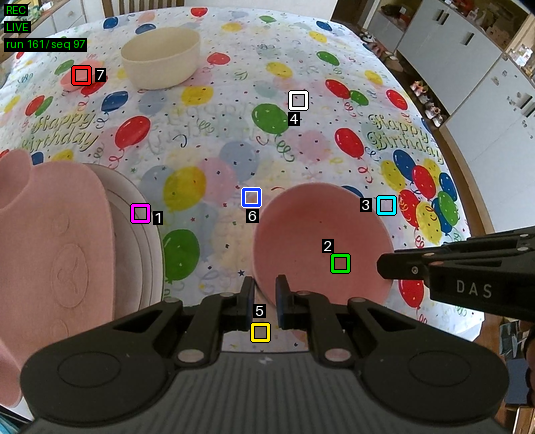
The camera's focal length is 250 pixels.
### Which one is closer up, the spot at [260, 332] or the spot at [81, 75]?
spot at [260, 332]

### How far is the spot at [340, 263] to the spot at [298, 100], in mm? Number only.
233

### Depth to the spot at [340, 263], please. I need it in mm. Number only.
197

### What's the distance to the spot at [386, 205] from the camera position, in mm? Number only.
267

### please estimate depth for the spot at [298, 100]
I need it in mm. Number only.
312

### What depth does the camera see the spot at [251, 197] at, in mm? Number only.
243

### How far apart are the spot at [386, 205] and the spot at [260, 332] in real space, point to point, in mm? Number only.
197

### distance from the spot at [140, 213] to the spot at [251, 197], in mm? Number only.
107

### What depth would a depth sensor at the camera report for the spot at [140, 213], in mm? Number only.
184

